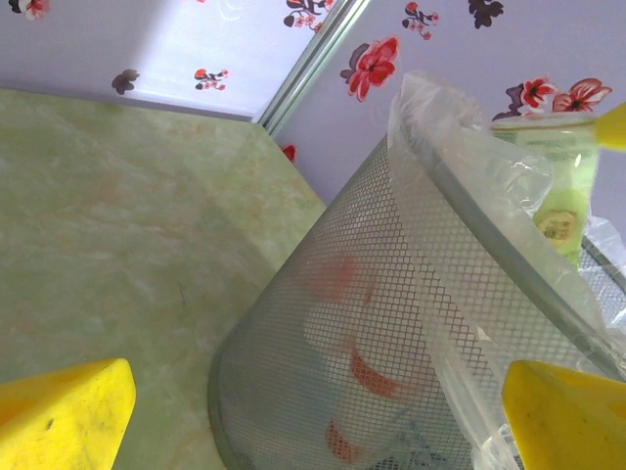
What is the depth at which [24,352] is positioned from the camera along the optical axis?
272mm

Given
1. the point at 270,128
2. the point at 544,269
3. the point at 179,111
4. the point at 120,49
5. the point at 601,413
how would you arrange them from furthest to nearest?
the point at 270,128 > the point at 179,111 > the point at 120,49 > the point at 544,269 > the point at 601,413

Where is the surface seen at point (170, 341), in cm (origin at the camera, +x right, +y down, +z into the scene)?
(-12.9, 9.7, 34.7)

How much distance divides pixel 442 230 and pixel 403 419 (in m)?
0.112

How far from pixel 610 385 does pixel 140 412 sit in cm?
30.7

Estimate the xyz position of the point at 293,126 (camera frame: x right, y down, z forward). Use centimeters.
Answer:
(-3.9, -22.2, 79.1)

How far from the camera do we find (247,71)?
66.7 centimetres

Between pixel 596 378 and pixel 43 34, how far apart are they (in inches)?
22.11

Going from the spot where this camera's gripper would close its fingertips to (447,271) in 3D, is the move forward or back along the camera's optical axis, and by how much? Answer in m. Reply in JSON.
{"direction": "forward", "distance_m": 0.072}

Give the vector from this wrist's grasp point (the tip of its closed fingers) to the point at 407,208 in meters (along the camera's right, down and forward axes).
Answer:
(0.044, -0.042, 0.087)

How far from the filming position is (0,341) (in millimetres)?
268

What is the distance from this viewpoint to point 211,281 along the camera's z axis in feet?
1.389

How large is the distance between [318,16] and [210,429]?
2.134 ft

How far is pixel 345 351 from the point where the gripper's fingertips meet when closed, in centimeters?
13.8

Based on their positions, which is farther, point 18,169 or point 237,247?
point 237,247

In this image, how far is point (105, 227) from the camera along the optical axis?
0.383 m

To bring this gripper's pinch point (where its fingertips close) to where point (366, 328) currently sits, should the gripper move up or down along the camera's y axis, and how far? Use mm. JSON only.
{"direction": "down", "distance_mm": 23}

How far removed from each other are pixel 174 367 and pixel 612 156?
23.30 inches

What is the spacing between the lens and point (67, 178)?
0.393 m

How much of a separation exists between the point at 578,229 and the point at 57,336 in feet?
1.259

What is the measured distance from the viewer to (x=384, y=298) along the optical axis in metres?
0.205

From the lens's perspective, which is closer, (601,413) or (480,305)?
(601,413)

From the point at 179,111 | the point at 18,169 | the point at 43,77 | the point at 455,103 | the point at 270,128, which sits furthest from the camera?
the point at 270,128

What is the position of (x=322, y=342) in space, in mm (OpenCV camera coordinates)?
(6, 67, 239)

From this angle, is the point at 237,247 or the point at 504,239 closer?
the point at 504,239

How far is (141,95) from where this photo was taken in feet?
1.857

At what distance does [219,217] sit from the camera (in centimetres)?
50.2
